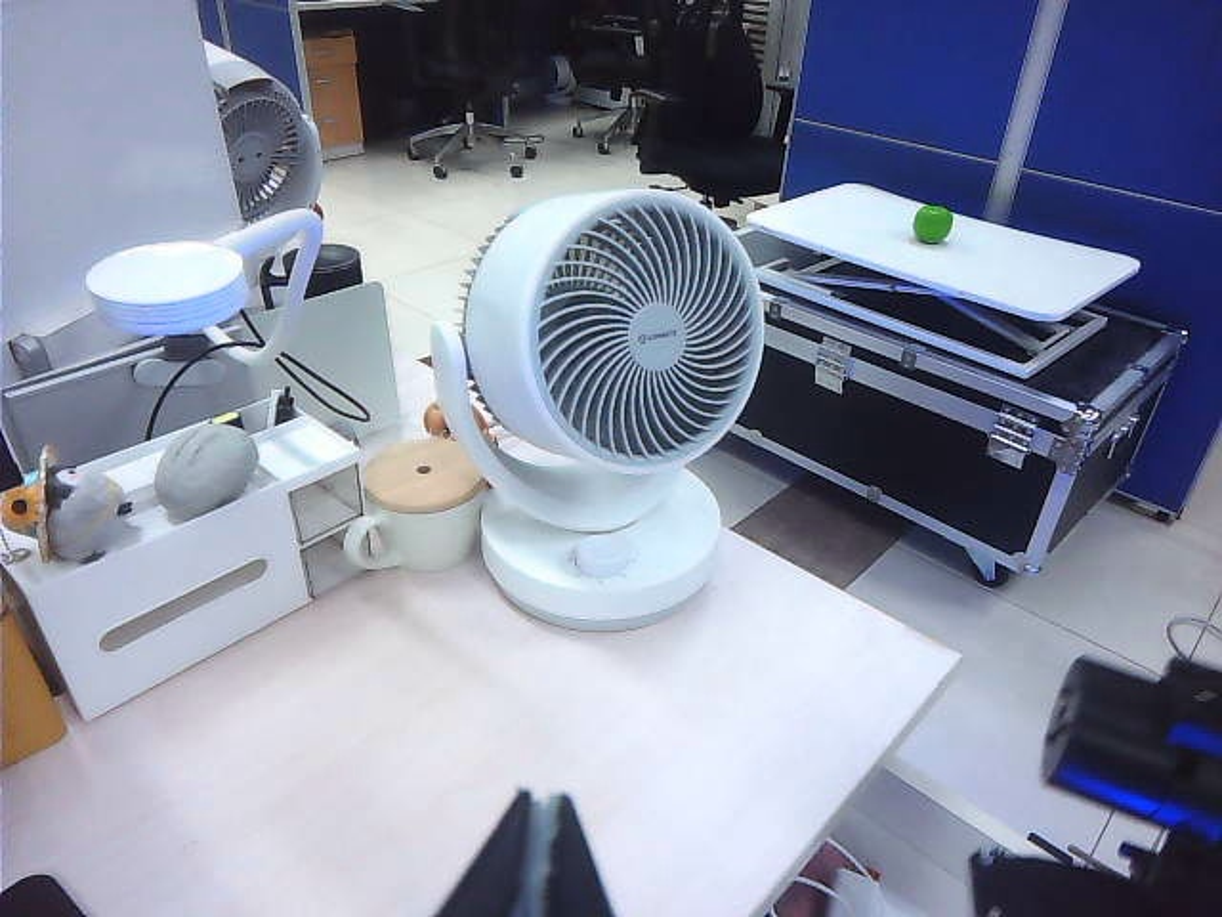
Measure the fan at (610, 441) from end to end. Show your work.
Real size ≈ 32.6 cm
Endpoints: (580, 195), (633, 625)
Apparent size = √((633 - 580)² + (625 - 195)²) = 433 px
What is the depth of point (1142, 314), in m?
1.92
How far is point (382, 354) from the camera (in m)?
0.88
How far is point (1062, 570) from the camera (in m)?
1.93
